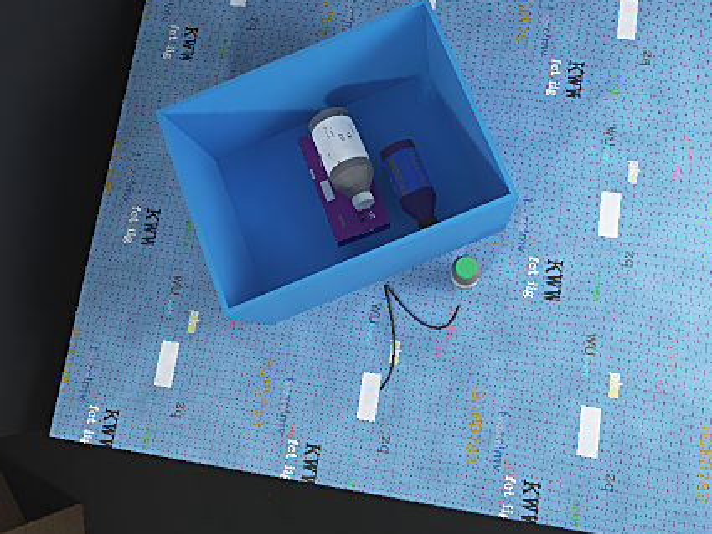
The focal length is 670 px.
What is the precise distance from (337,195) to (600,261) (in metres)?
0.417

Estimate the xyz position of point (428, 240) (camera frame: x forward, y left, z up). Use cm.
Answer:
(88.7, -9.5, 3.6)

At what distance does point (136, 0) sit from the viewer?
129.2cm

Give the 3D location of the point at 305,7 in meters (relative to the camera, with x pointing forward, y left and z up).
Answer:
(1.149, 0.087, 0.449)

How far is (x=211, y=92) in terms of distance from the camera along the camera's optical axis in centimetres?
91.1

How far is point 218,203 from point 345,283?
0.779 feet

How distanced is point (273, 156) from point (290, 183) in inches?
2.17

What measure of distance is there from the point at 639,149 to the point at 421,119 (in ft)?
1.134

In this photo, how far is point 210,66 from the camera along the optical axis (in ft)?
3.799

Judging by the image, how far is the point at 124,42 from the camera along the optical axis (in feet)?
4.181

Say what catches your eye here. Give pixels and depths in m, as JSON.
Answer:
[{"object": "bottle", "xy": [344, 154], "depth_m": 0.975}]

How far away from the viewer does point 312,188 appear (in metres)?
1.099

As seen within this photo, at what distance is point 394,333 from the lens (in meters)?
1.048

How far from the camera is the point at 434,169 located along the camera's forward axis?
1076 mm

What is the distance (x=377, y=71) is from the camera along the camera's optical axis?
3.379 feet
